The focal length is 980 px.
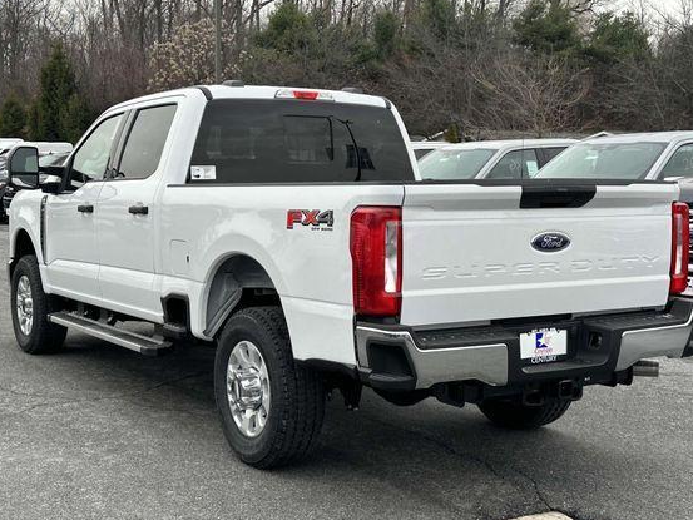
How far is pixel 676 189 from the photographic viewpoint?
4939mm

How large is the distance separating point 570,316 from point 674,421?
187cm

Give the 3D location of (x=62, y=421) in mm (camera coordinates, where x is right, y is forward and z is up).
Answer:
(-1735, 5954, -986)

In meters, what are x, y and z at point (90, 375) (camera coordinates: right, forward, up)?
(-1.90, 7.27, -0.86)

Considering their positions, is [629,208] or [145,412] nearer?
[629,208]

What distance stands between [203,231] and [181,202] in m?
0.33

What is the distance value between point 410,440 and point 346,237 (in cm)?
184

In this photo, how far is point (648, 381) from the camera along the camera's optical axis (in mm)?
7237

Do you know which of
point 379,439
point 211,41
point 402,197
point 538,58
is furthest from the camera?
point 211,41

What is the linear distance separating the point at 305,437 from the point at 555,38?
1347 inches

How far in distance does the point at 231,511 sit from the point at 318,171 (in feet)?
8.54

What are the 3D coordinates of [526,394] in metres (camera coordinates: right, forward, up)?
(0.87, 4.71, -0.65)

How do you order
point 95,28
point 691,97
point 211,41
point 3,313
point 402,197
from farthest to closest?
point 95,28 > point 211,41 > point 691,97 > point 3,313 > point 402,197

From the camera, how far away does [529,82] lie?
27.6 m

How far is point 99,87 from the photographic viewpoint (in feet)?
150

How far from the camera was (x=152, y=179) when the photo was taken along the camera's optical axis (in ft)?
19.9

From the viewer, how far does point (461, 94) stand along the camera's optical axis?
34.3 meters

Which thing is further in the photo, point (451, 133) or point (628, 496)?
point (451, 133)

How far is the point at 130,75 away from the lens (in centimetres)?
4405

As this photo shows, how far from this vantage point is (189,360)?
307 inches

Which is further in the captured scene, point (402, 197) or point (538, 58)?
point (538, 58)

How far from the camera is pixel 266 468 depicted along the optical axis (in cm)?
498

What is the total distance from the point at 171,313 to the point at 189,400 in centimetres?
85
